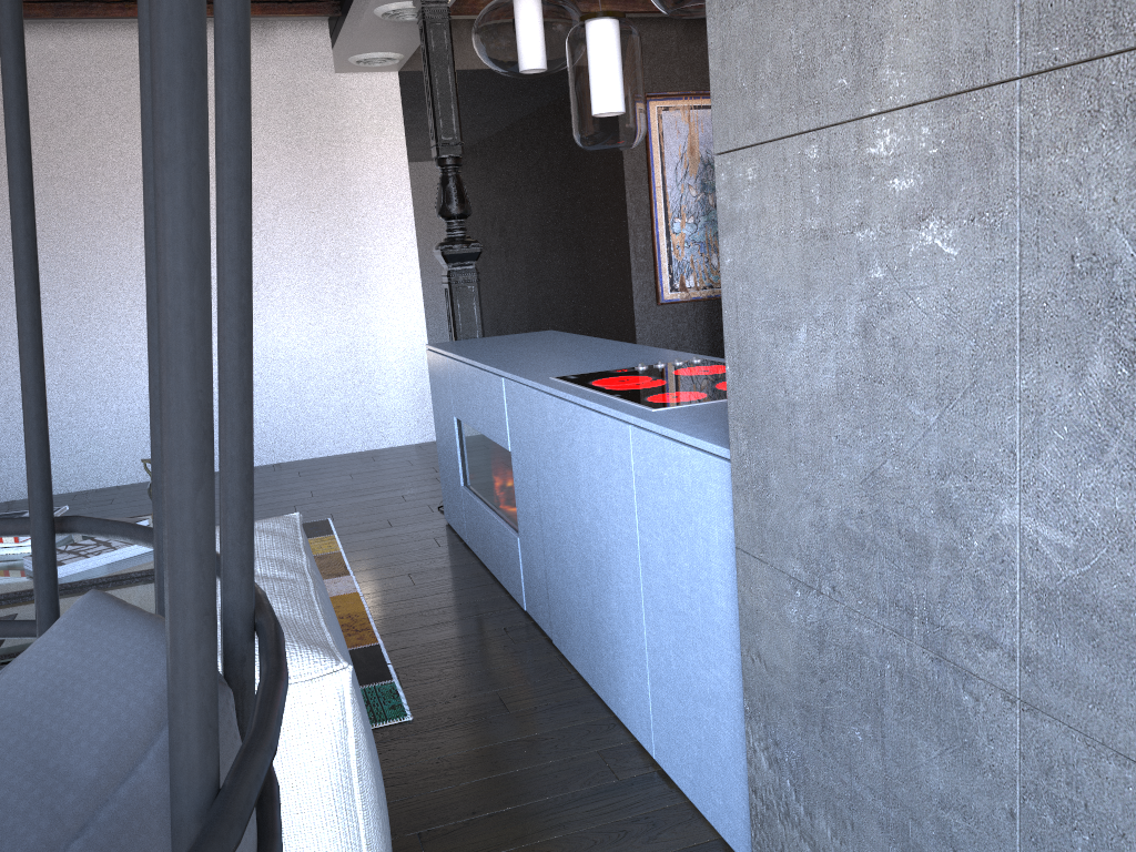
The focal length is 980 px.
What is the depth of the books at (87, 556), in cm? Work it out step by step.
Endpoints: (26, 577), (139, 545)
True span ≈ 35.5 cm
Span in pixels = √((139 − 26)² + (577 − 545)²) = 117 px
Distance = focal length × true span ÷ span in pixels = 980 × 35.5 ÷ 117 = 297.4 cm
